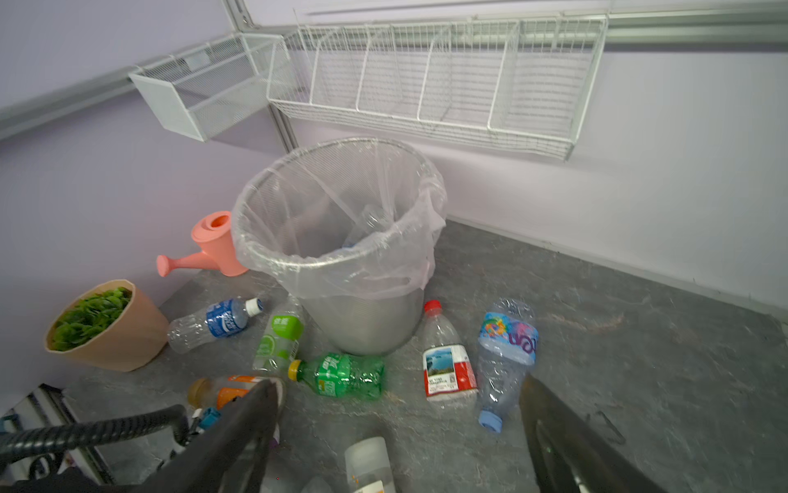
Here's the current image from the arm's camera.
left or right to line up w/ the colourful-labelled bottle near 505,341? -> Easy: right.
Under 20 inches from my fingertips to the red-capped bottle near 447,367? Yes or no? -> yes
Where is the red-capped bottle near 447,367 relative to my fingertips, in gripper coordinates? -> The hand-frame displacement from the fingertips to the red-capped bottle near 447,367 is 3.1 inches to the right, 10.9 inches down and 9.7 inches forward.
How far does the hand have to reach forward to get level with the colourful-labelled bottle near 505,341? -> Roughly 10.5 inches ahead of the tips.
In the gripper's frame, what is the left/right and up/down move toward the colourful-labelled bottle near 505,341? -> It's 6.8 inches to the right and 9.7 inches down.
